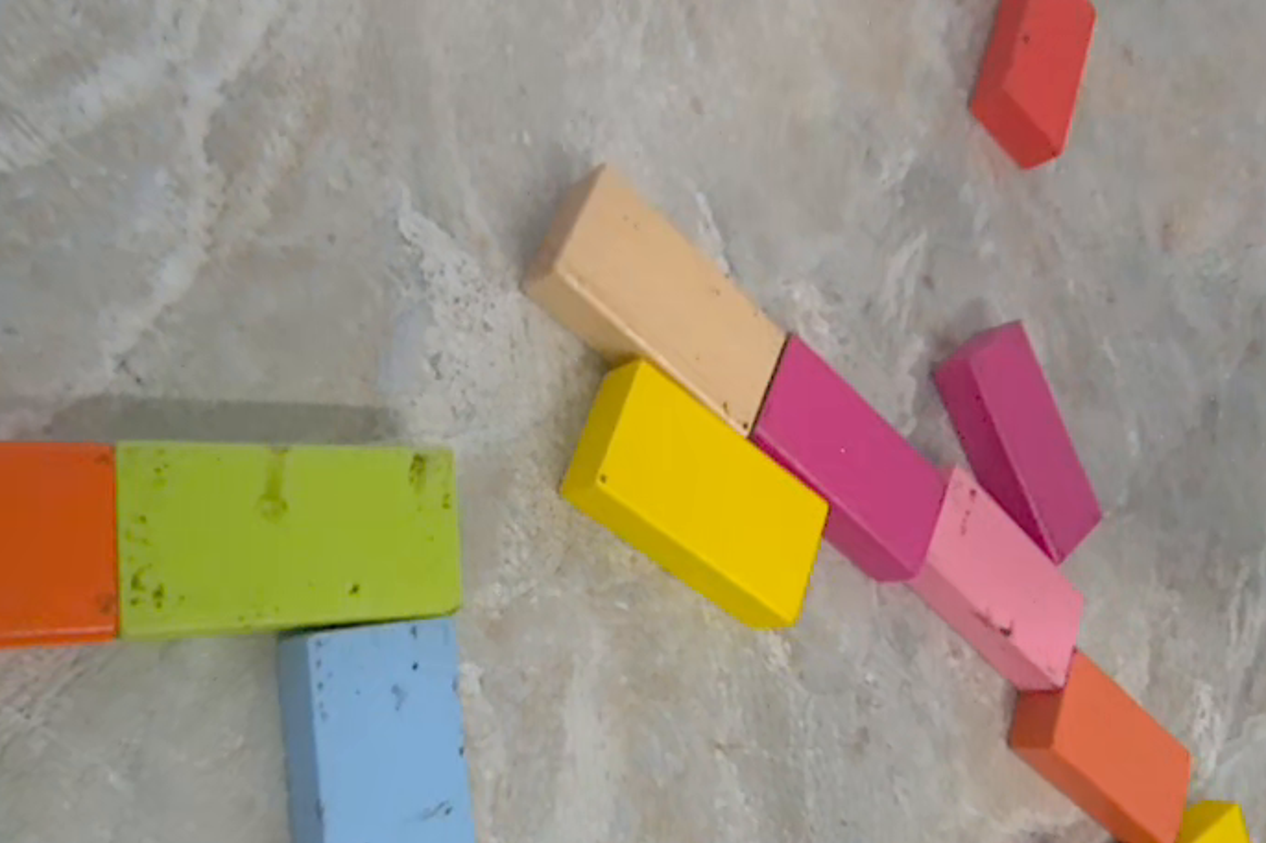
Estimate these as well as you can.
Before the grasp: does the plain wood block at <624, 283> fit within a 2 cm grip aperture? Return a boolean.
False
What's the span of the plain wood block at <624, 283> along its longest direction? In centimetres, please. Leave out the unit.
5.9
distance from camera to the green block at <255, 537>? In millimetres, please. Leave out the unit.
206
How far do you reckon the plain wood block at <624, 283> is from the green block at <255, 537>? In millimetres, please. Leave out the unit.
93
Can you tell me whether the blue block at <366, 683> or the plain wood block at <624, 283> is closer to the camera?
blue block
